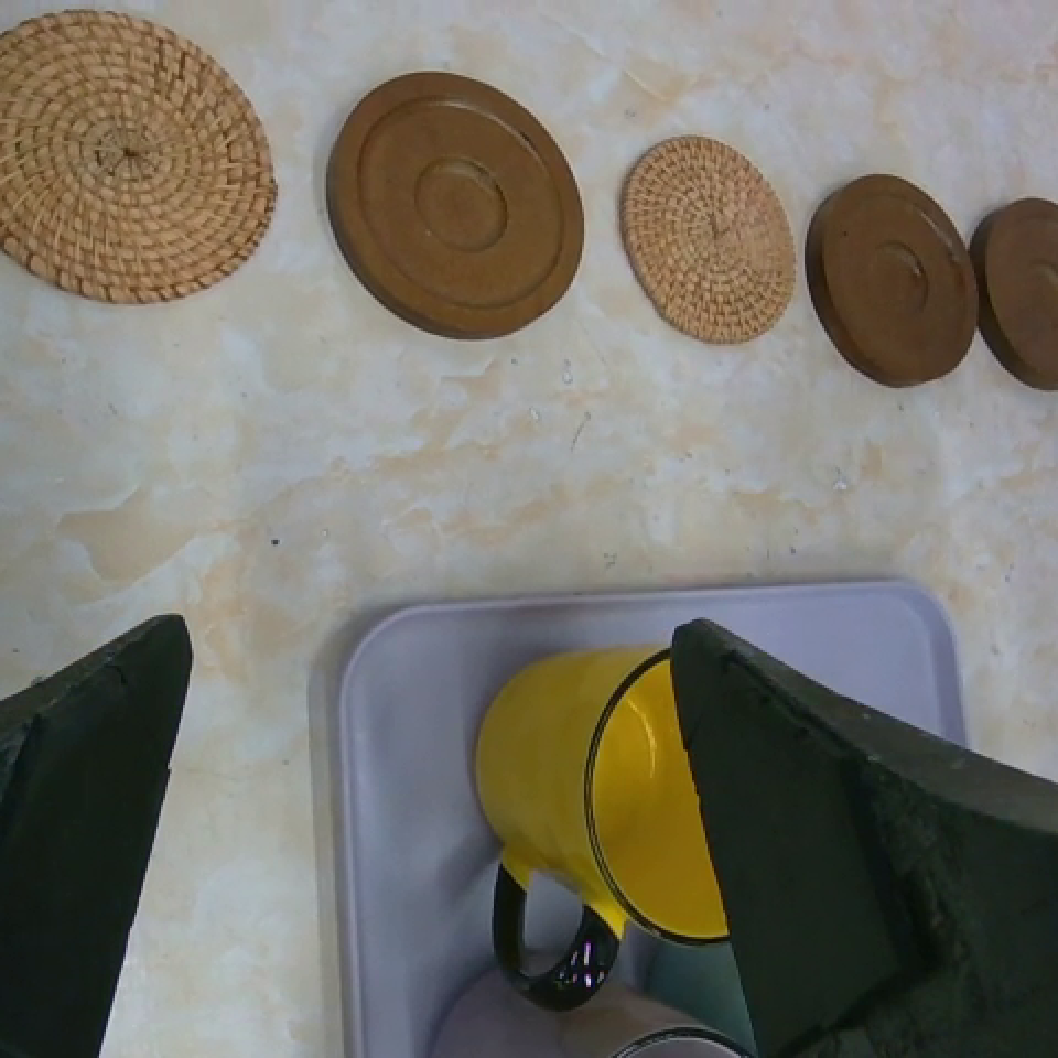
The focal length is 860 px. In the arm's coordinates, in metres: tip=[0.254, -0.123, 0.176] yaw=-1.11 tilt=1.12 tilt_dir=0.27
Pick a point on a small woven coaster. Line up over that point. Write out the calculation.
Small woven coaster: at (706, 241)
Spot straight below the gripper: (264, 676)
Gap right in the image ≈ 0.192 m
Gap up in the image ≈ 0.200 m
Image right, in the arm's axes = (cos(yaw), sin(yaw)) = (cos(-1.11), sin(-1.11)) = (0.445, -0.896)
Image up, in the arm's axes = (-sin(yaw), cos(yaw)) = (0.896, 0.445)
Move = gap right × image right + gap up × image up = 0.192 × (0.445, -0.896) + 0.200 × (0.896, 0.445) = (0.265, -0.083) m
Goal = tip + move = (0.254, -0.123) + (0.265, -0.083) = (0.519, -0.206) m
Length of the move = √(0.265² + (-0.083)²) = 0.278 m
Lined up to begin with (within 0.02 m)? 0.278 ≥ 0.02, so no
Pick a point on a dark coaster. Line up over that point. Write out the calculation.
Dark coaster: at (457, 203)
Spot straight below the gripper: (264, 676)
Gap right in the image ≈ 0.067 m
Gap up in the image ≈ 0.188 m
Image right, in the arm's axes = (cos(yaw), sin(yaw)) = (cos(-1.11), sin(-1.11)) = (0.445, -0.896)
Image up, in the arm's axes = (-sin(yaw), cos(yaw)) = (0.896, 0.445)
Move = gap right × image right + gap up × image up = 0.067 × (0.445, -0.896) + 0.188 × (0.896, 0.445) = (0.198, 0.024) m
Goal = tip + move = (0.254, -0.123) + (0.198, 0.024) = (0.452, -0.099) m
Length of the move = √(0.198² + 0.024²) = 0.199 m
Lined up to begin with (within 0.02 m)? 0.199 ≥ 0.02, so no
